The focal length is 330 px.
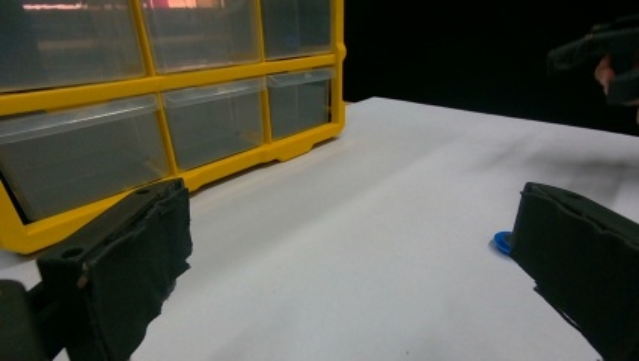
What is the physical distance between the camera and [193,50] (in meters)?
0.305

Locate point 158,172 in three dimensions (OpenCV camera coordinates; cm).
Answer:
(-15.4, -0.8, 31.4)

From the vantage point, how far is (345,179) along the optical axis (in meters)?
0.366

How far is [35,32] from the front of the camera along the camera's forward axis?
0.224 metres

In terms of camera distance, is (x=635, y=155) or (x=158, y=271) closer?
(x=158, y=271)

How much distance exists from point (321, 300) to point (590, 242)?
16.4cm

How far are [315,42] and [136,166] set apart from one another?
0.842 feet

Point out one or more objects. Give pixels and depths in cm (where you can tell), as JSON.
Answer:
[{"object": "blue ring", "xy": [502, 242]}, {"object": "yellow cabinet", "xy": [165, 128], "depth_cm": 30.2}]

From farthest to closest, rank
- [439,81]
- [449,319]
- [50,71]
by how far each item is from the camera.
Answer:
[439,81]
[50,71]
[449,319]

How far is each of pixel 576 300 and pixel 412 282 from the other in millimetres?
156

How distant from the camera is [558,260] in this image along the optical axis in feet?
0.250

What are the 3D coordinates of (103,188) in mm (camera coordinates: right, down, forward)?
(-188, 7, 282)

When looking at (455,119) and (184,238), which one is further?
(455,119)

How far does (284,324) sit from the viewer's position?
193mm

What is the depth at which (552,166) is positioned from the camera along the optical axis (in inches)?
15.23

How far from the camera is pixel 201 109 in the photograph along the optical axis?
32.6 cm

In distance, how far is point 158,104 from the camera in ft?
0.947

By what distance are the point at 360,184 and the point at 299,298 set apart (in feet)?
0.570
